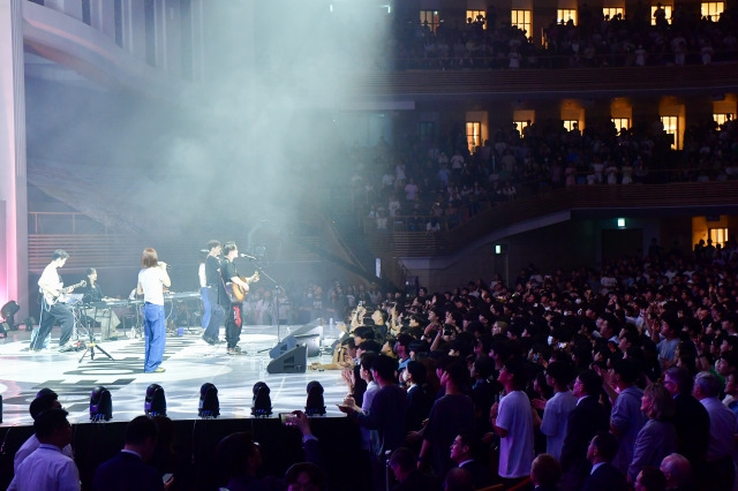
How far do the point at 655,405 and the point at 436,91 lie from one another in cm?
2799

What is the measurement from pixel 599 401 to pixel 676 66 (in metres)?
28.4

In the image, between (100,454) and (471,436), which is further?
(100,454)

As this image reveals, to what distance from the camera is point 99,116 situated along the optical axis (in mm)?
31359

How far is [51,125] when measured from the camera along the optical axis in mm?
30016

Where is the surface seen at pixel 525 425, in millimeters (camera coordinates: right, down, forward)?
(1136, 1312, 7449)

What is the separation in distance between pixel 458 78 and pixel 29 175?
1458 centimetres

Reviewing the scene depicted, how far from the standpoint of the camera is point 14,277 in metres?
21.9

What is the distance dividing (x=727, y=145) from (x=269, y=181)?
14895 millimetres

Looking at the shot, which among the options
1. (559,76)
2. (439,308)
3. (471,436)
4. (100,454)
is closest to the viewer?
(471,436)

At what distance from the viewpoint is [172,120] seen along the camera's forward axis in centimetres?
3259

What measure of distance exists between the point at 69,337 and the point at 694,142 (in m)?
23.2

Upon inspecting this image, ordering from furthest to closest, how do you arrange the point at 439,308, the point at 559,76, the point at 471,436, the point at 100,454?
the point at 559,76
the point at 439,308
the point at 100,454
the point at 471,436

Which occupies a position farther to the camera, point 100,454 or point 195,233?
point 195,233

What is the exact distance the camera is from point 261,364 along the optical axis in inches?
603

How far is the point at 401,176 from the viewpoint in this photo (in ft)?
105

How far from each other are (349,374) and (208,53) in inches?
1010

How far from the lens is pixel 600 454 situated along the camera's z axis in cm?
622

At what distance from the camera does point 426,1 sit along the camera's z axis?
38.2 metres

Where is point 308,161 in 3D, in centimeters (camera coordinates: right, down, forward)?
(-191, -264, 3241)

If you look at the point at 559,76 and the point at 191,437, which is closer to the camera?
the point at 191,437

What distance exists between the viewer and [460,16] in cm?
3859

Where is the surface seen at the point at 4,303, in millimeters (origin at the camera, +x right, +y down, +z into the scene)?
(-7747, 1236, 21750)
